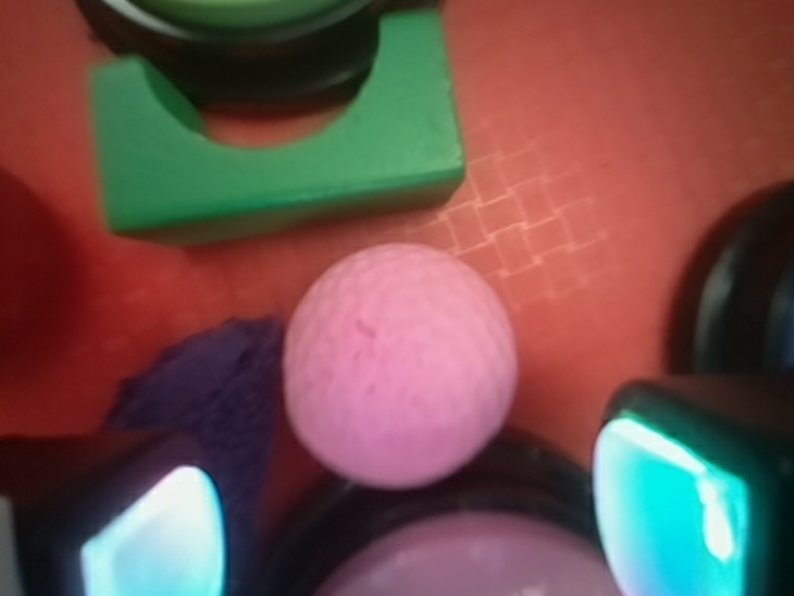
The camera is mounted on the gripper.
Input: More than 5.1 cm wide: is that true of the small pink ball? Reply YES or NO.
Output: NO
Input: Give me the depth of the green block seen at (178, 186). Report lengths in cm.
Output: 8.0
